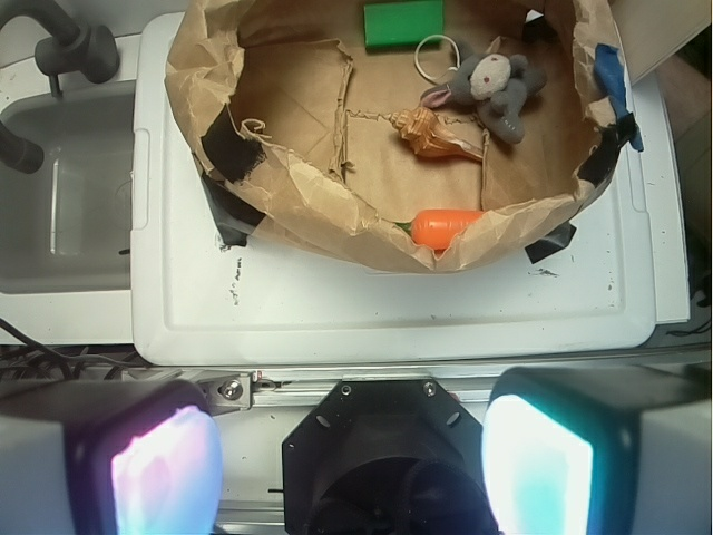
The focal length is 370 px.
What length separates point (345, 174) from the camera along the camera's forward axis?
27.8cm

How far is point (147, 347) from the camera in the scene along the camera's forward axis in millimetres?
281

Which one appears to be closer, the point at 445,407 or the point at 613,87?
the point at 613,87

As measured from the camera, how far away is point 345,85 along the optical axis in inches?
10.95

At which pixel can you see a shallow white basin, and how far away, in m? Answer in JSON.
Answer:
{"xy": [68, 211], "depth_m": 0.361}

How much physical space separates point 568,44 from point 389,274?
202mm

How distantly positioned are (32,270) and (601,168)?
1.510 feet

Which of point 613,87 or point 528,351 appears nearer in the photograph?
point 613,87

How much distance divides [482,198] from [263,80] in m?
0.194

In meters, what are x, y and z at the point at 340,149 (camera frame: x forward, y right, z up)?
(0.275, 0.001, 0.092)

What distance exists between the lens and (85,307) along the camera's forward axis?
11.71 inches

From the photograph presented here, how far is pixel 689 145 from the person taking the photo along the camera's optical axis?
0.910 feet

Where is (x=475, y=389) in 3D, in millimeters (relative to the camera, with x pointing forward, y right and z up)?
(268, 101, -86)

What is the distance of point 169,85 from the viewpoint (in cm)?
19.4

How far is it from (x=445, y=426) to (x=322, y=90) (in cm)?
26.2

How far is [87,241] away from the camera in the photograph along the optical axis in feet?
1.172

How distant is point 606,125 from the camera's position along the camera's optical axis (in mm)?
161
